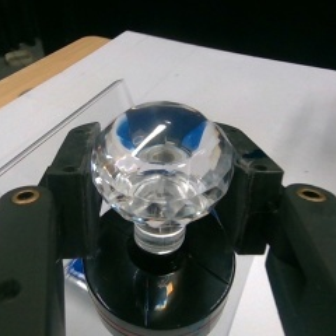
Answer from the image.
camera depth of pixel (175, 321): 9.2 centimeters
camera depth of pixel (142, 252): 9.8 centimeters
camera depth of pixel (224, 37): 84.3 centimeters
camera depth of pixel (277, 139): 35.9 centimeters
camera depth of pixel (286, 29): 73.1 centimeters
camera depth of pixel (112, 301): 9.4 centimeters
